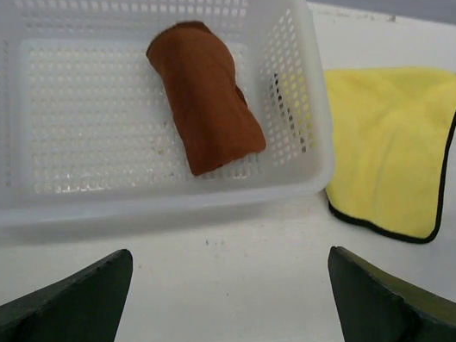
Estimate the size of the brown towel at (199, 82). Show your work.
Real size ~ 15.3 cm
Endpoints: (176, 24), (230, 161)
Size in pixels = sqrt((230 - 176)**2 + (161 - 24)**2) = 147 px
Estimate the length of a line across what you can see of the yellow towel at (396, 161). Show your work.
Real size ~ 24.3 cm
Endpoints: (396, 68), (396, 238)
Size in pixels = 238 - 68 = 170 px
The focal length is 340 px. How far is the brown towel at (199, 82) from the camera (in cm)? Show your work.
Depth = focal length * real size / size in pixels = 340 * 15.3 / 147 = 35.4 cm
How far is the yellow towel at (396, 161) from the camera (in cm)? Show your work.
Depth = focal length * real size / size in pixels = 340 * 24.3 / 170 = 48.6 cm
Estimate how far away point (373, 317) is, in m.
0.099
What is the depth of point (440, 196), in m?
0.475
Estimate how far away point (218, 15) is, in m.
0.401
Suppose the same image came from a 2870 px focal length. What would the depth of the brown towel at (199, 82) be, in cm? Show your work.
Depth = focal length * real size / size in pixels = 2870 * 15.3 / 147 = 298.7 cm
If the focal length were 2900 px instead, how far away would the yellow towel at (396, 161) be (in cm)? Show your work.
Depth = focal length * real size / size in pixels = 2900 * 24.3 / 170 = 414.5 cm
